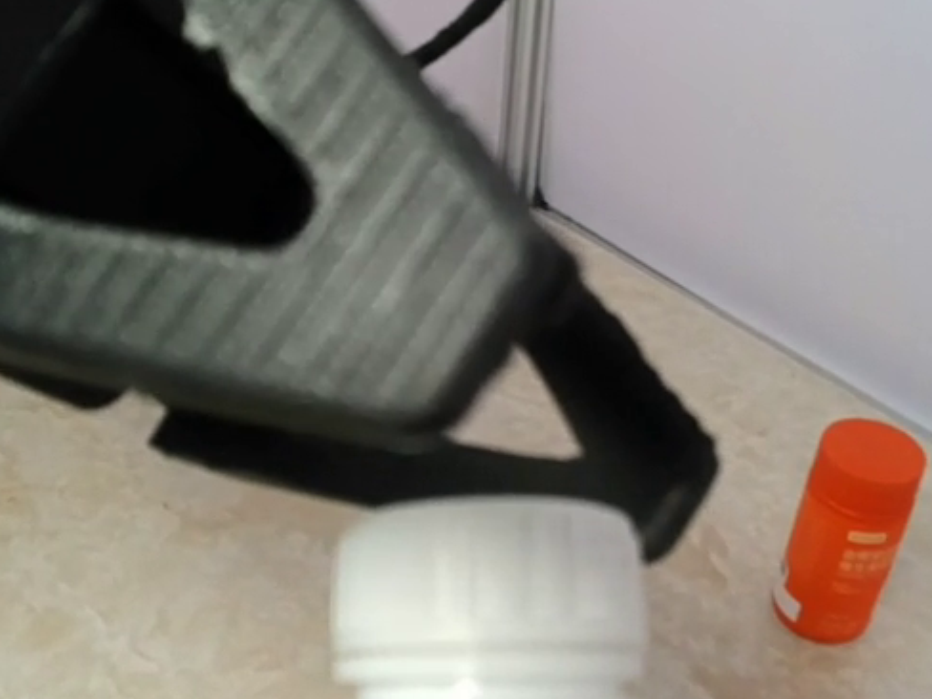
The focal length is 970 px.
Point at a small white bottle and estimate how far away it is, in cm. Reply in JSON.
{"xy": [489, 614], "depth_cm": 7.7}
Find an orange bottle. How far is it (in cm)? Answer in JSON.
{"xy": [868, 472], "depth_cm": 41.9}
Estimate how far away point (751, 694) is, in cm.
43.3
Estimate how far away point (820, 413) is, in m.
0.647
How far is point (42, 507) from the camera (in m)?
0.521
